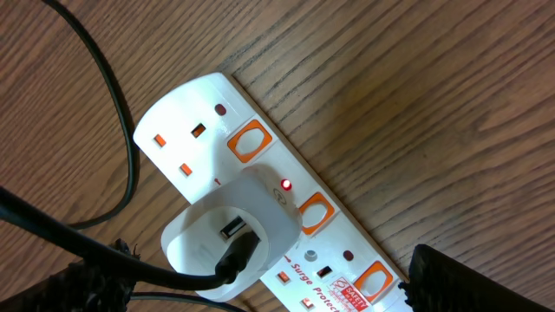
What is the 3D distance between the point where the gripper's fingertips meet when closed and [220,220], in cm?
4.2

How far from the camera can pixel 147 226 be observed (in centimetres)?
20.6

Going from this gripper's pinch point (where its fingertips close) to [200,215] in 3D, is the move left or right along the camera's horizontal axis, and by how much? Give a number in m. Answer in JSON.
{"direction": "left", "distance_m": 0.034}

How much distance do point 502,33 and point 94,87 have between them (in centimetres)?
24.8

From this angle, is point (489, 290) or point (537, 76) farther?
point (537, 76)

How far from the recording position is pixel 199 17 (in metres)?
0.170

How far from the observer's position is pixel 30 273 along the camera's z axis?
0.756 feet

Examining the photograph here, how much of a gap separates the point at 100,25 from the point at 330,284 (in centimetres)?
21.7

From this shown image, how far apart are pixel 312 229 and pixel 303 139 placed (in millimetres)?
54

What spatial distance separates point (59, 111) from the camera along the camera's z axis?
19.6 centimetres

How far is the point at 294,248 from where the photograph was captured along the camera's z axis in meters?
0.163

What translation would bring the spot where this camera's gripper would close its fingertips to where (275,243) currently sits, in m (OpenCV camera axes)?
(0.000, 0.006, 0.034)

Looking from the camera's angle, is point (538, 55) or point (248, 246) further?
point (538, 55)

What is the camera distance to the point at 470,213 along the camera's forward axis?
6.75 inches

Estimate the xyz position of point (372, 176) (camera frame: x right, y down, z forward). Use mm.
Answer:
(60, 13, 174)

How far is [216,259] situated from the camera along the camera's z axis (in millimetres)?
134

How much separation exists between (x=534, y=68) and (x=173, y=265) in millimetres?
217

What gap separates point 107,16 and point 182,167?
0.364ft

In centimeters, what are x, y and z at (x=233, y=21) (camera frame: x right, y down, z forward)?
(-2.5, -8.0, 16.8)

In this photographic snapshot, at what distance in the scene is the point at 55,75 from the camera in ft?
0.627

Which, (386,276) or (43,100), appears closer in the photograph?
(386,276)

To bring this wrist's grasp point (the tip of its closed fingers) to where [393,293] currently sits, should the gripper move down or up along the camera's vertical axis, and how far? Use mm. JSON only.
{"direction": "down", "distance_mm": 47}

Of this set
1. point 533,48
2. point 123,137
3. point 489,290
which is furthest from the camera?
point 123,137

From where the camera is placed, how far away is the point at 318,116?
0.171m

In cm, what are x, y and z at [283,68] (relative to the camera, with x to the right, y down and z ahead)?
(0.5, -5.2, 16.9)

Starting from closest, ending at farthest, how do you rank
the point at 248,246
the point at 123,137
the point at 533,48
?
1. the point at 248,246
2. the point at 533,48
3. the point at 123,137

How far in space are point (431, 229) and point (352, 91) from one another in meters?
0.100
